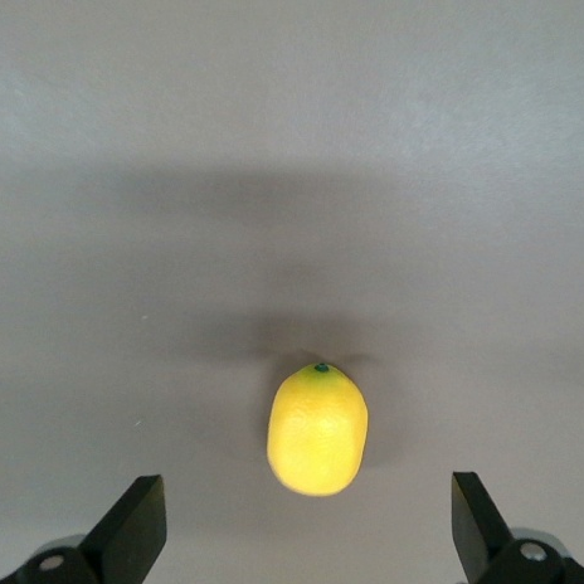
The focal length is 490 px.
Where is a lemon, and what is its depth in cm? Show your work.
Pixel: (319, 415)
Edges: (304, 494), (330, 366)
Size in the image = sqrt((330 - 304)^2 + (494 - 366)^2) = 131 px
Actual size: about 7.8 cm
Depth = focal length * actual size / size in the image = 490 * 7.8 / 131 = 29.2 cm
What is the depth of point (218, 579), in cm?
38.1
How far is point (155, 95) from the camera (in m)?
0.285
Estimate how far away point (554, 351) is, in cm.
31.3
